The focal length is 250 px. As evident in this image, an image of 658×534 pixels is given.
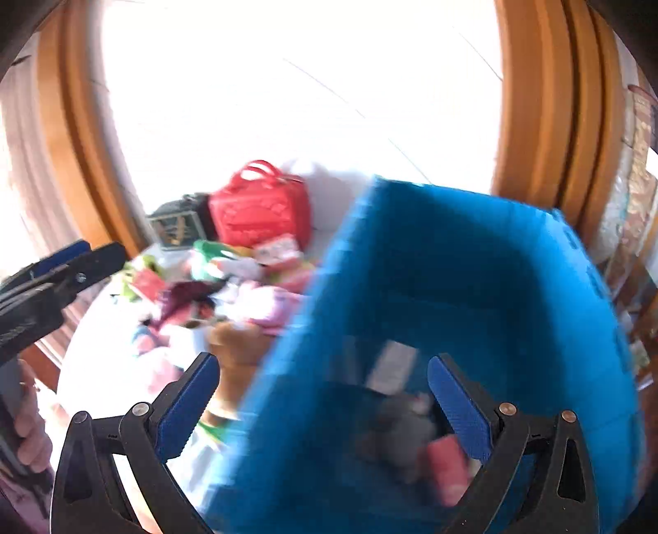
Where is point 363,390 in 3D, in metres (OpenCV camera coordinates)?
(0.069, 0.205, 0.432)

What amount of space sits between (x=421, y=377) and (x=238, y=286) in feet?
1.40

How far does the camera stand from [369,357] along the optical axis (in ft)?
1.57

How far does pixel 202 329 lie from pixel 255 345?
3.71 inches

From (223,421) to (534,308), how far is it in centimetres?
61.9

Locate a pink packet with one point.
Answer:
[446,464]

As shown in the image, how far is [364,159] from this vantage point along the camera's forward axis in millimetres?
635

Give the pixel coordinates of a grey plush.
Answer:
(394,435)

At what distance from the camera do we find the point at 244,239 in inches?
28.94

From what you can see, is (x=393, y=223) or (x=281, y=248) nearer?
(x=393, y=223)

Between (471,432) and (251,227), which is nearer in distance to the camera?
(471,432)

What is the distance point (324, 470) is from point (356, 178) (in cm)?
70.4

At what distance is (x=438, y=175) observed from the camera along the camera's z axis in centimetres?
64.4

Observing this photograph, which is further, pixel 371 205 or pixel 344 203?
pixel 344 203

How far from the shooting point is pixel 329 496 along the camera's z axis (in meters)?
0.29

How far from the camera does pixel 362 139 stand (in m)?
0.59

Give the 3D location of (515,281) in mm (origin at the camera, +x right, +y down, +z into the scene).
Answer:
(422, 2, 448)

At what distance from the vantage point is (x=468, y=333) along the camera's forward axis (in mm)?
490

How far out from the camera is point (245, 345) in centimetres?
38.8
